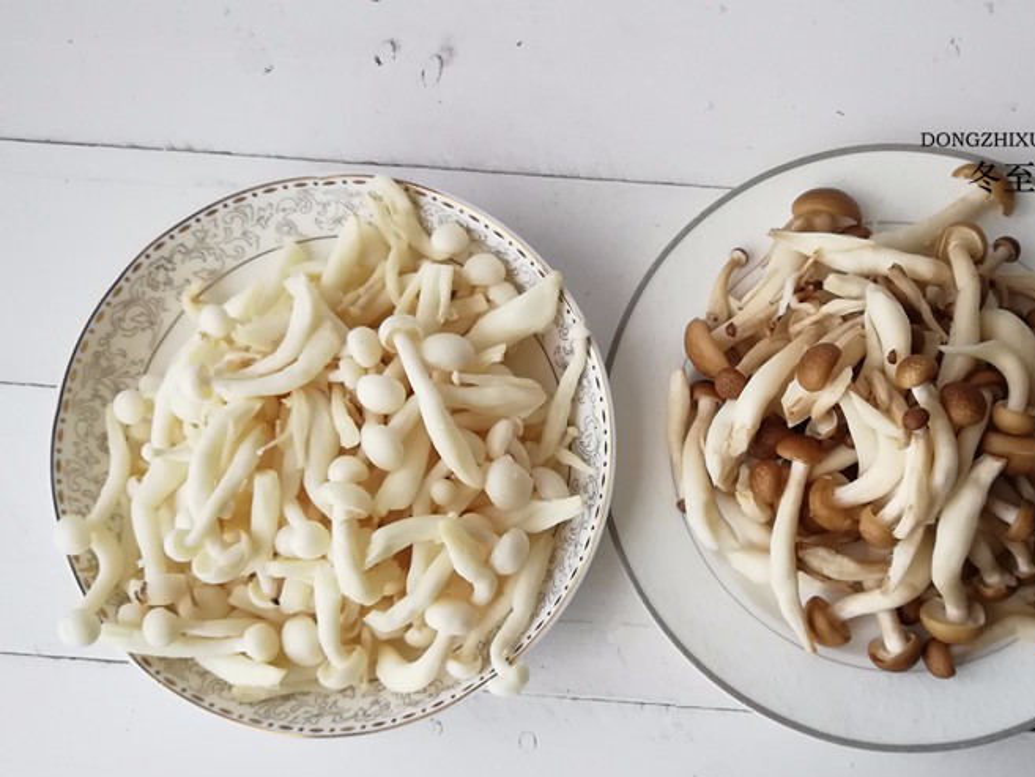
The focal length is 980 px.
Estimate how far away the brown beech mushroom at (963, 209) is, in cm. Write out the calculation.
Edges: (873, 239), (1006, 173)
Actual size ≈ 5.3 cm
Size in pixels = √((1006 − 873)² + (239 − 173)²) = 148 px
Depth = focal length × actual size ÷ size in pixels = 980 × 5.3 ÷ 148 = 35.1 cm
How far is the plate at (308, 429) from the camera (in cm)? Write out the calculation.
Edges: (49, 454), (613, 454)
Actual size ≈ 20.2 cm
Size in pixels = 613 − 49 = 564 px
Depth = focal length × actual size ÷ size in pixels = 980 × 20.2 ÷ 564 = 35.1 cm
